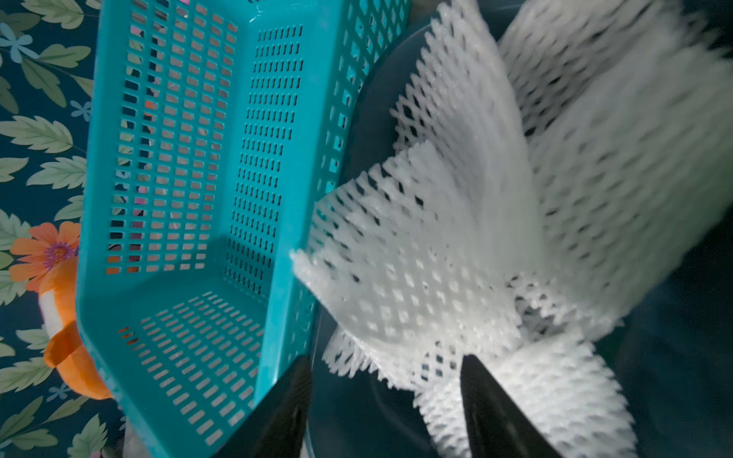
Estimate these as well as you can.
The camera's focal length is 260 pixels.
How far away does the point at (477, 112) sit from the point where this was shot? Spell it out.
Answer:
ten centimetres
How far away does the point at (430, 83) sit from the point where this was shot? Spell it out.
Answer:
twelve centimetres
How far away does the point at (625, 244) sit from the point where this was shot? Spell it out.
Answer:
nine centimetres
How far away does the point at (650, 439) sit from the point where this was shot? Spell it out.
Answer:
eleven centimetres
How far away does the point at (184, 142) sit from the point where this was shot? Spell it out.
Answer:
twenty-seven centimetres
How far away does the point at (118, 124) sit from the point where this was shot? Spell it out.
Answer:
twenty-three centimetres
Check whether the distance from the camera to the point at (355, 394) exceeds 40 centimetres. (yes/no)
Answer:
no
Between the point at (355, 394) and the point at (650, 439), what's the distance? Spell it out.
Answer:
fifteen centimetres
